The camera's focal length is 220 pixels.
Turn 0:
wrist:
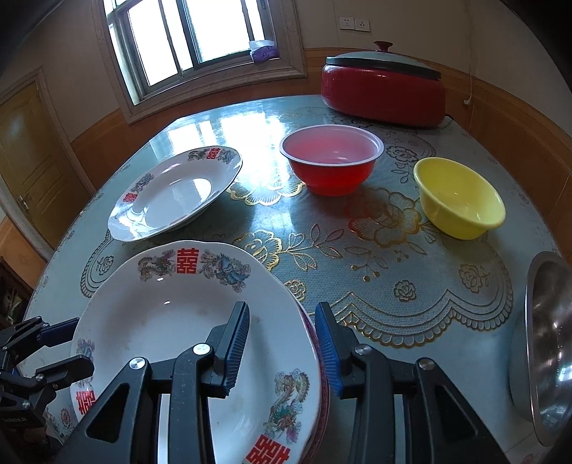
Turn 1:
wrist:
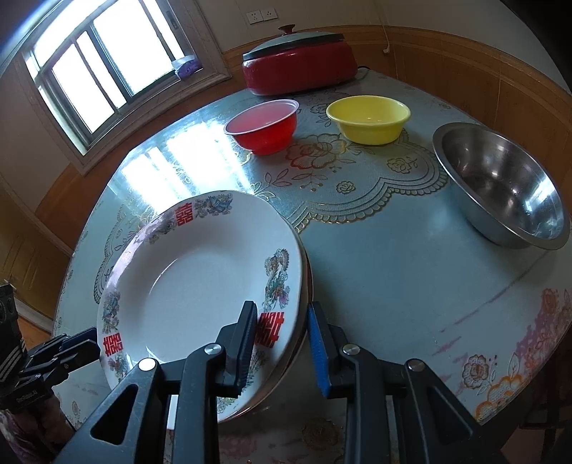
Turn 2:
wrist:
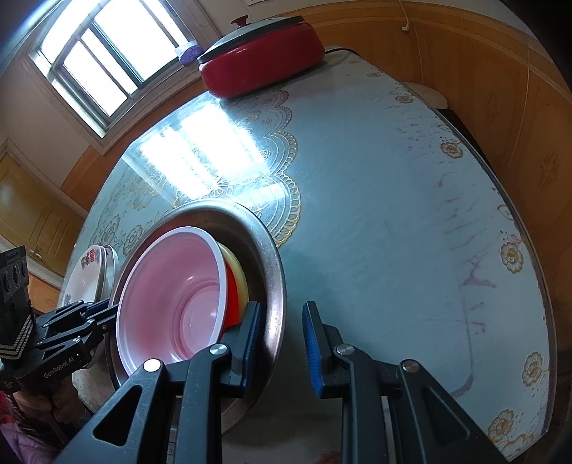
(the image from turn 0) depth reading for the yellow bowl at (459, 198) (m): 0.204
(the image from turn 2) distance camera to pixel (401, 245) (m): 0.143
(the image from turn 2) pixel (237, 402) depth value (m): 0.082
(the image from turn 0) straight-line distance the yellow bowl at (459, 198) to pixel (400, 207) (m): 0.091
